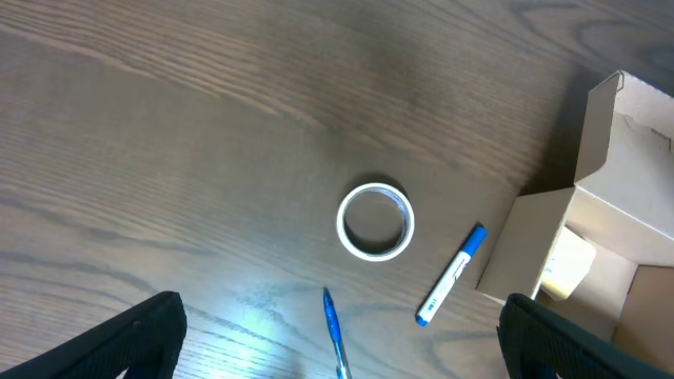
gripper line to the blue pen near (331, 315), vertical (wrist cam) (cm; positive means up): -23.3
approach-axis distance from the fingertips to the blue pen near (331, 315) (cm): 22.2
gripper tip distance to the tape roll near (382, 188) (cm): 32.1
